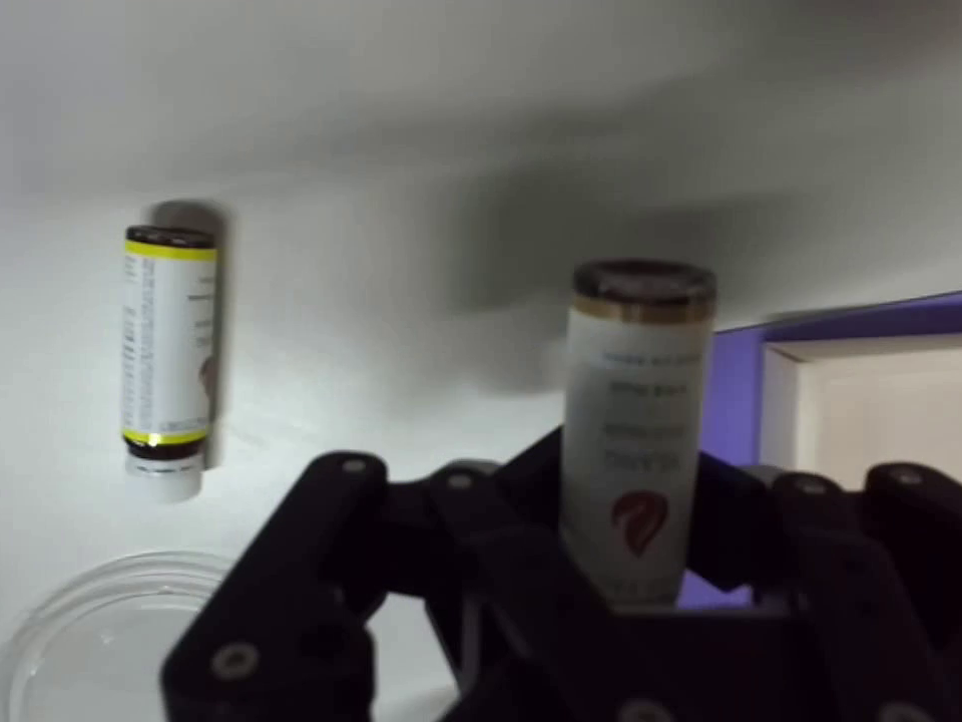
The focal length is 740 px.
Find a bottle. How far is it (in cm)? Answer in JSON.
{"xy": [169, 254], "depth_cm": 20.0}
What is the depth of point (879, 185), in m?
0.23
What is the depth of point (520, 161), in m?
0.22
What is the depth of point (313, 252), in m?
0.22
